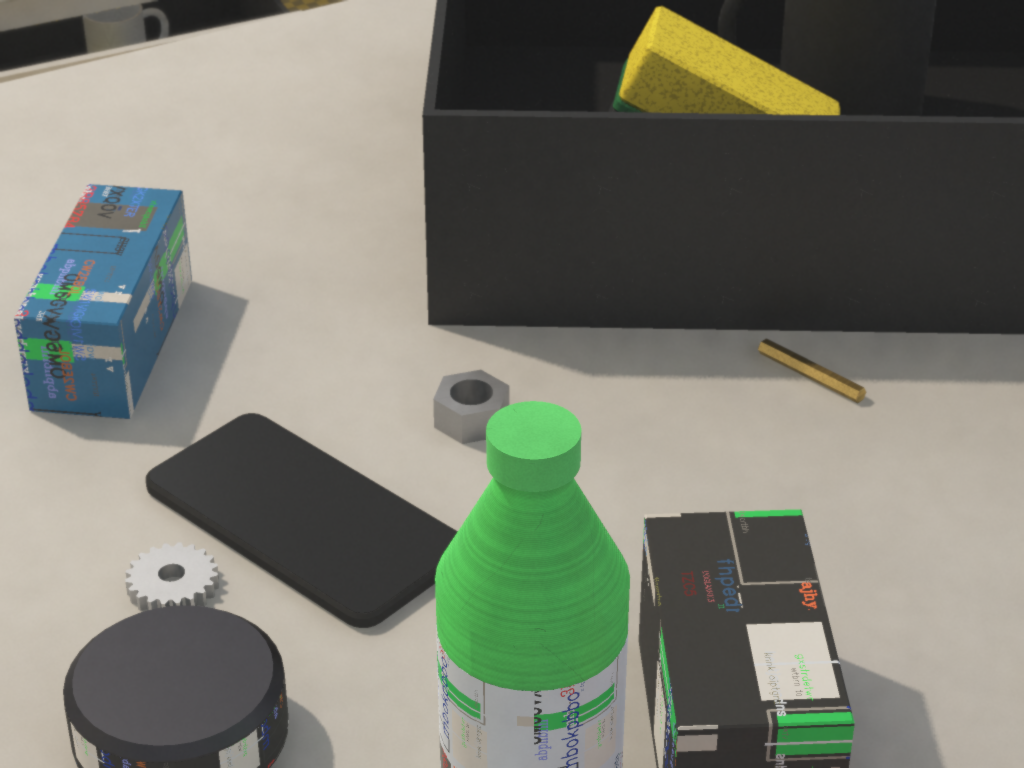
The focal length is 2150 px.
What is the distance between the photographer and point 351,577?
91.6 cm

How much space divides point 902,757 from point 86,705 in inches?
12.45

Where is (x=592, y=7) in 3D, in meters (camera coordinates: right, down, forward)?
(0.049, -0.227, 1.298)

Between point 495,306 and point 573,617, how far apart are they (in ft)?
1.315

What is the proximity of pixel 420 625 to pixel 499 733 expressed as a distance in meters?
0.193

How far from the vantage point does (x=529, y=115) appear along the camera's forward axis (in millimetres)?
1009

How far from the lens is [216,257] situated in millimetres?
1131

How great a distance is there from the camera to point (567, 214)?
3.411 ft

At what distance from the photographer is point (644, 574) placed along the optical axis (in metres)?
0.862

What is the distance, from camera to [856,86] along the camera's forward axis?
118.2cm

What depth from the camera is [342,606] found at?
90.1cm

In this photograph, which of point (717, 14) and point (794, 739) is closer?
point (794, 739)

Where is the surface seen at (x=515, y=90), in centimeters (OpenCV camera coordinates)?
(0.2, -17.3, 127.0)

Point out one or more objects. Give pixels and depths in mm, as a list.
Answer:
- bottle [532,610]: 686 mm
- box [104,301]: 1000 mm

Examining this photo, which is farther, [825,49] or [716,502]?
[825,49]

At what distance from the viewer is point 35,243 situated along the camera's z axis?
1.142 m

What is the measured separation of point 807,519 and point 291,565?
0.230 metres

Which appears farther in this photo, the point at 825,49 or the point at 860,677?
the point at 825,49
